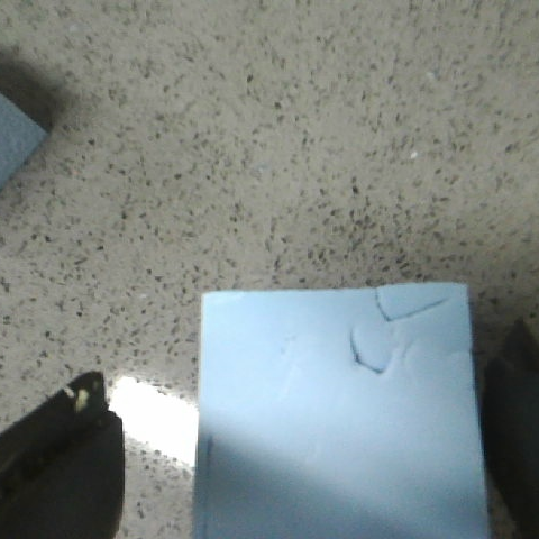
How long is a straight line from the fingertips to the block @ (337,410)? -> Approximately 0.8 centimeters
